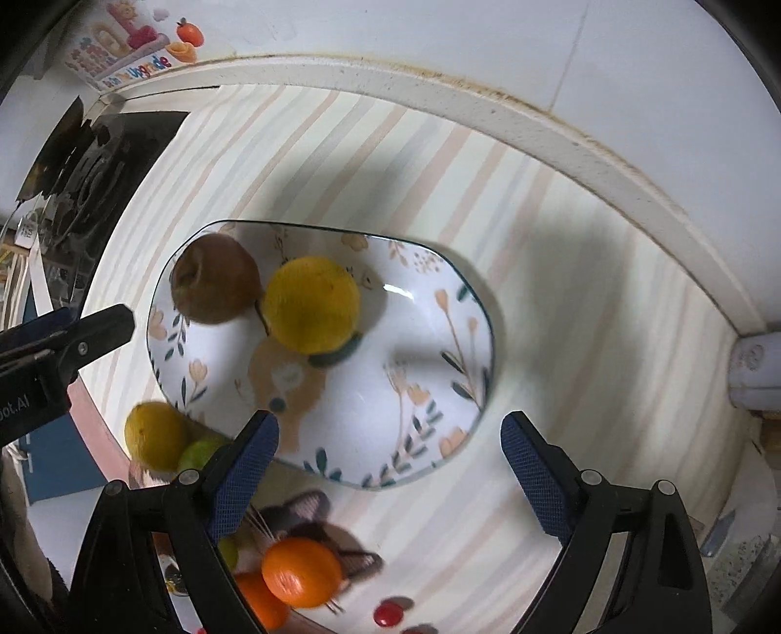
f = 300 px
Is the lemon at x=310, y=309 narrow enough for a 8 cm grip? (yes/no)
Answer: yes
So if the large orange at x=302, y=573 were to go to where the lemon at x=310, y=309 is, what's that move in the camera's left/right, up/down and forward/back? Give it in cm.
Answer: right by 1.7 cm, then up by 17.7 cm, then forward by 0.6 cm
